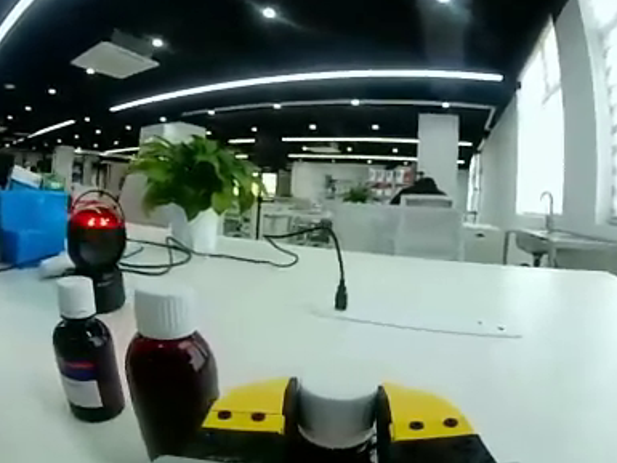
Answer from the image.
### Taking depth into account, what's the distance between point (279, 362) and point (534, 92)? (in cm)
391.0cm

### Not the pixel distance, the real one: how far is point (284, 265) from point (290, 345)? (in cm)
44.2cm

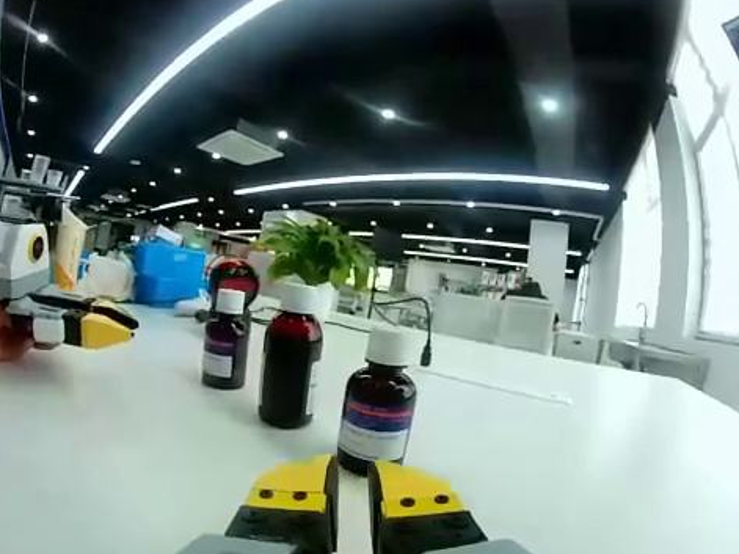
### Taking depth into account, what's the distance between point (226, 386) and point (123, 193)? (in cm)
709.2cm

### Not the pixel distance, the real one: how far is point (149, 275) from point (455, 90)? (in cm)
299.4cm

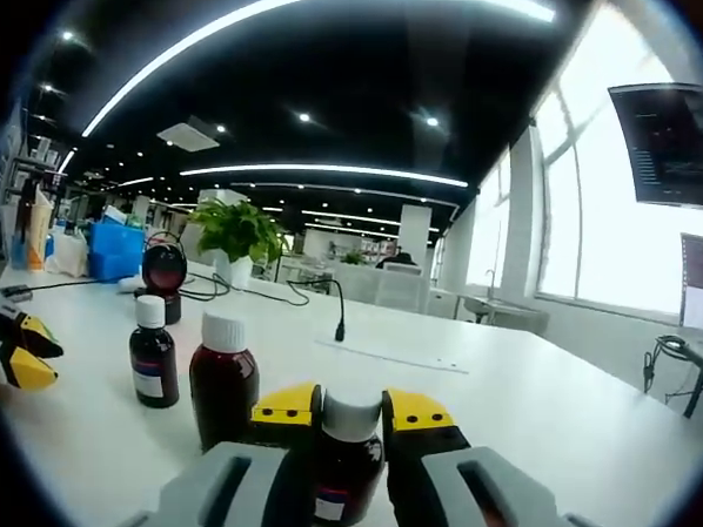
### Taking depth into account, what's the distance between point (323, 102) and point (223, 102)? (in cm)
143.4cm

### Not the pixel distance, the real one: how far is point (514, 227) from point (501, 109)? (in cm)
144.6cm

